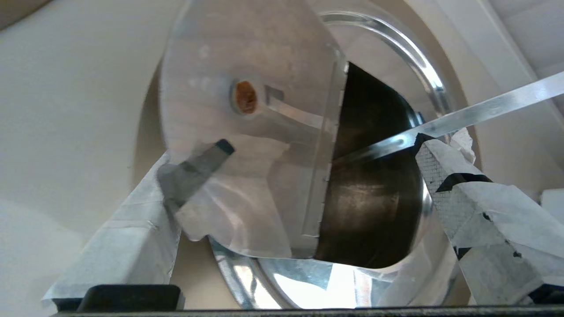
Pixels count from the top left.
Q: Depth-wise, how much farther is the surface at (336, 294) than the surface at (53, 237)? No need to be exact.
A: 2 inches
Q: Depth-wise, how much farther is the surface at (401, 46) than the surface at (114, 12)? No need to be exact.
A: 4 inches
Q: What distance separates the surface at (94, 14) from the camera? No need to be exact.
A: 5 inches
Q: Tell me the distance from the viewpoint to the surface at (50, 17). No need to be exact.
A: 5 inches
